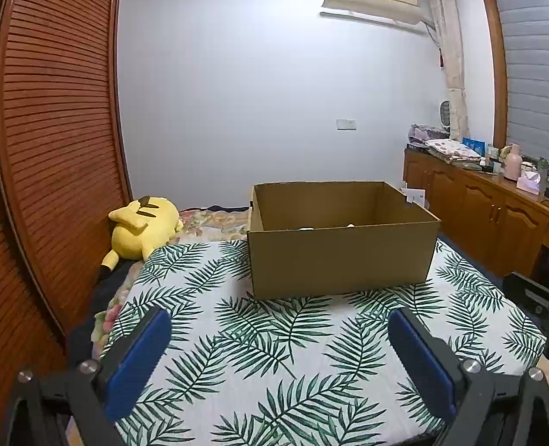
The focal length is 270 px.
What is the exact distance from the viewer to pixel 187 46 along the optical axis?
1.669 m

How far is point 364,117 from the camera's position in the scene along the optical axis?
80.36 inches

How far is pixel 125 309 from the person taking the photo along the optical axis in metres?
0.376

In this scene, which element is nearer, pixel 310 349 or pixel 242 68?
pixel 310 349

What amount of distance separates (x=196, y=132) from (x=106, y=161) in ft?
3.692

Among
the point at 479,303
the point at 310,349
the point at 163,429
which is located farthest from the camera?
the point at 479,303

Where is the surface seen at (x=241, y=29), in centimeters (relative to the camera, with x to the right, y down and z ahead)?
(-26.3, -151.4, 166.2)

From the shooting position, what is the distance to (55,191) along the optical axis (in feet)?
2.004

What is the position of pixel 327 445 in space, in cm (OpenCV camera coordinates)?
(5.0, 21.4, 18.5)

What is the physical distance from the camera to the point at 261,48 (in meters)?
1.747

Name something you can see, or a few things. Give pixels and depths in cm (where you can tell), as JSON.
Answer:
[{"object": "brown cardboard box", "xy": [343, 249], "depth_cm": 37.1}, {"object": "wooden slatted wardrobe", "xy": [36, 154]}, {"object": "yellow plush toy", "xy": [145, 230], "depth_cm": 95.8}]

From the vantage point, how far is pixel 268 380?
10.53 inches

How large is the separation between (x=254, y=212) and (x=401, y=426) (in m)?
0.393

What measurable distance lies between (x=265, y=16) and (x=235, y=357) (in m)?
2.242

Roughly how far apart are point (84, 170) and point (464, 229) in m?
2.116

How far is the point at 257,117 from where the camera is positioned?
198.1cm

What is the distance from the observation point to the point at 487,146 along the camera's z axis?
148.2 cm

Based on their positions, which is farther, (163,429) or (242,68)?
(242,68)
